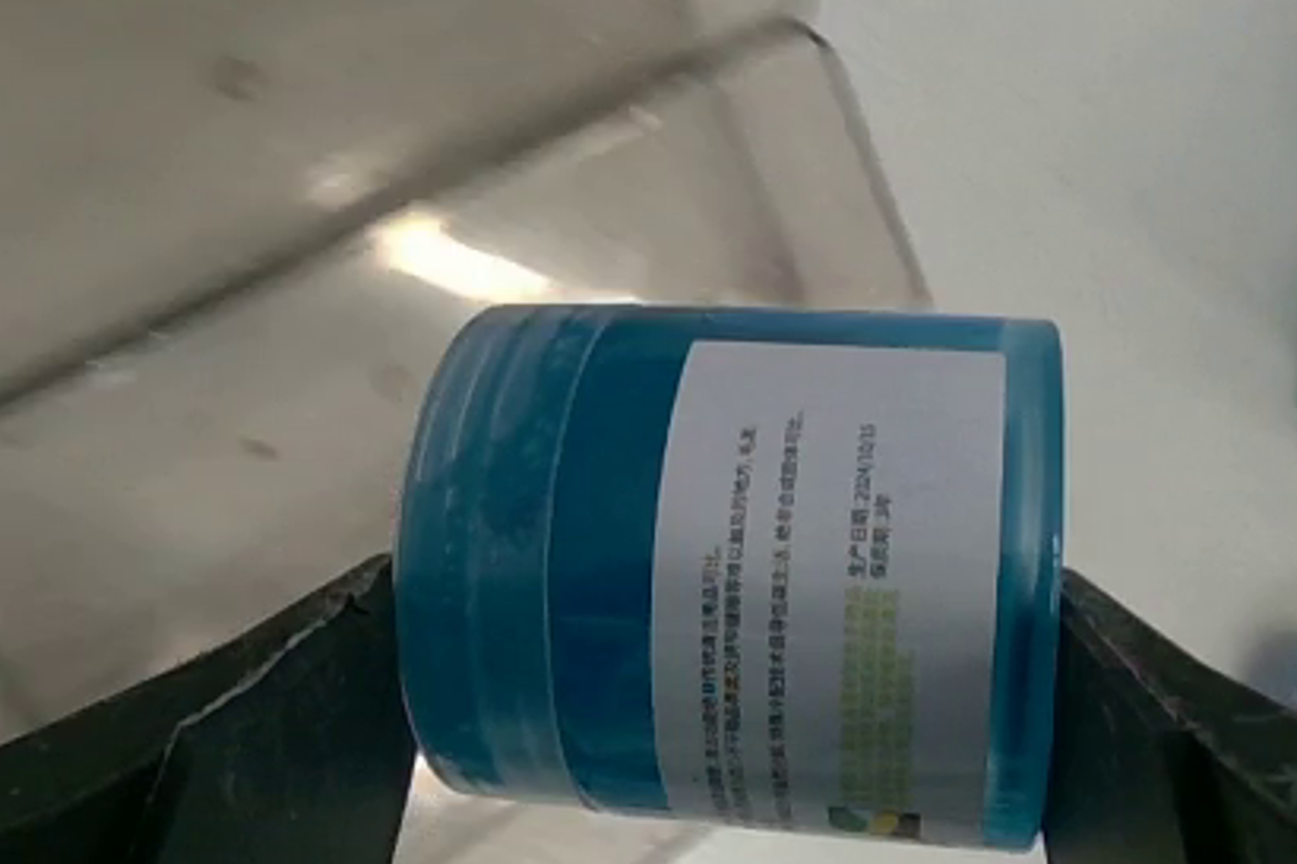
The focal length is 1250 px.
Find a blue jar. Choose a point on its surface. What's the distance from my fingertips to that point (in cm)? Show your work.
Where the fingertips would meet: pixel (725, 592), depth ≈ 14.9 cm
Blue jar: pixel (726, 558), depth ≈ 12.1 cm
Forward = object depth − fingertip depth = 12.1 − 14.9 = -2.8 cm
Right of the fingertips ≈ 0.1 cm
Down from the fingertips ≈ -0.6 cm
Total distance = √(forward² + right² + down²) = √((-2.8)² + 0.1² + (-0.6)²) = 2.9 cm
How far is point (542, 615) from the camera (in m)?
0.12
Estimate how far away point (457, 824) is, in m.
0.33
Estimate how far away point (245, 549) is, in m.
0.30
